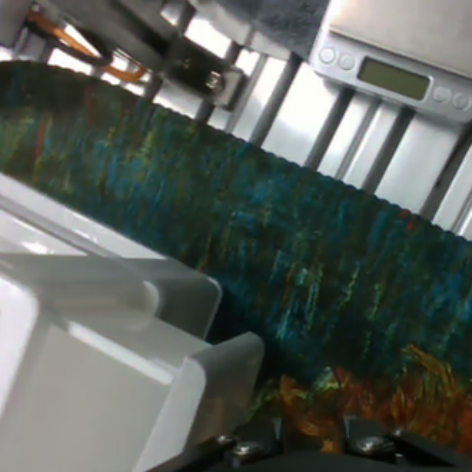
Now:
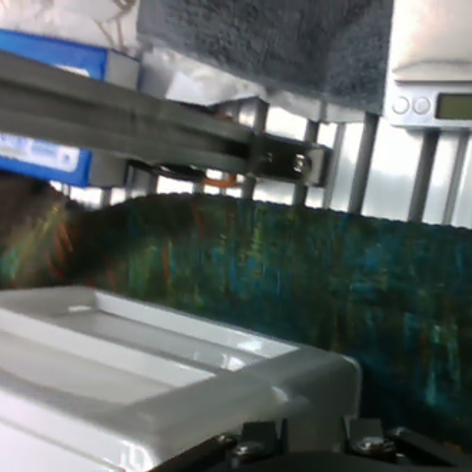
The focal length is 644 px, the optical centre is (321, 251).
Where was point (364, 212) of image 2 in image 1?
[264, 146]
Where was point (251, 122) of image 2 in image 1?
[173, 21]
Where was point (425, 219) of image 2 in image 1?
[320, 169]
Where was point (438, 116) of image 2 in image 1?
[359, 77]
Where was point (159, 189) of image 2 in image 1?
[52, 61]
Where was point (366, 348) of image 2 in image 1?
[233, 274]
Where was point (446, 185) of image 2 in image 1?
[348, 143]
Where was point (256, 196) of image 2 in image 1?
[158, 100]
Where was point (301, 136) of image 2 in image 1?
[221, 54]
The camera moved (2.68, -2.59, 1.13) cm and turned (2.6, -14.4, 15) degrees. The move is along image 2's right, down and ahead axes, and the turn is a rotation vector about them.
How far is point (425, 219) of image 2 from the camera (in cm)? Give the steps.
Same point in image 1: (320, 169)
Lens distortion: small
Corrected for the turn = (320, 169) rotated by (-2.6, 14.4, -15) degrees = (465, 178)
Shift in y = 178 − 219 = -41 px
Pixels from centre = 178 − 251 = -73 px
Depth = (focal length × move down − pixels from centre × move ahead) ÷ shift = (644 × (-2.59) − (-73) × 1.13) ÷ (-41) = (-1667.96 − (-82.49)) ÷ (-41) = -1585.47 ÷ (-41) = 38.7 cm
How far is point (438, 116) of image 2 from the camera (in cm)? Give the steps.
Same point in image 1: (359, 77)
Lens distortion: small
Corrected for the turn = (359, 77) rotated by (-2.6, 14.4, -15) degrees = (479, 76)
Shift in x = 479 − 438 = 41 px
Pixels from centre = 479 − 321 = 158 px
Depth = (focal length × move right − pixels from centre × move ahead) ÷ shift = (644 × 2.68 − 158 × 1.13) ÷ 41 = (1725.92 − 178.54) ÷ 41 = 1547.38 ÷ 41 = 37.7 cm
